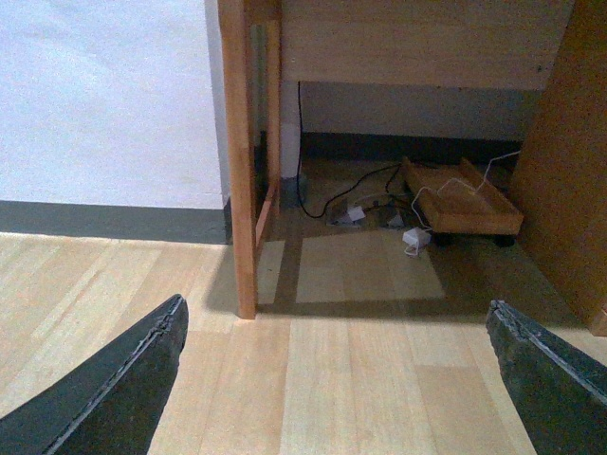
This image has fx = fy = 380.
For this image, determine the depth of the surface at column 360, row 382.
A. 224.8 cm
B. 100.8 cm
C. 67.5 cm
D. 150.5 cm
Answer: C
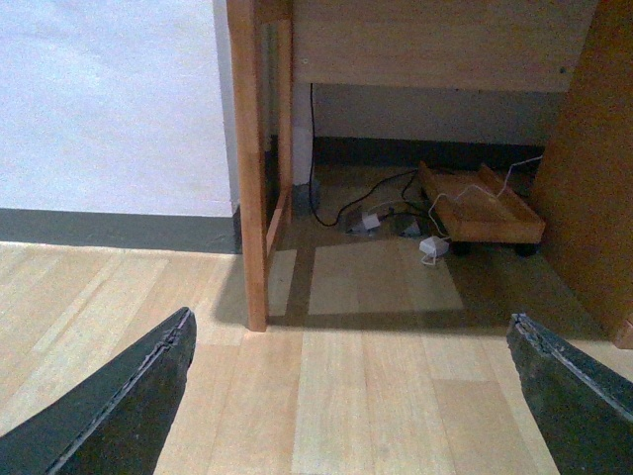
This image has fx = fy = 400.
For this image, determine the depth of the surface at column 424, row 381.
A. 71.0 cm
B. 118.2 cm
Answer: A
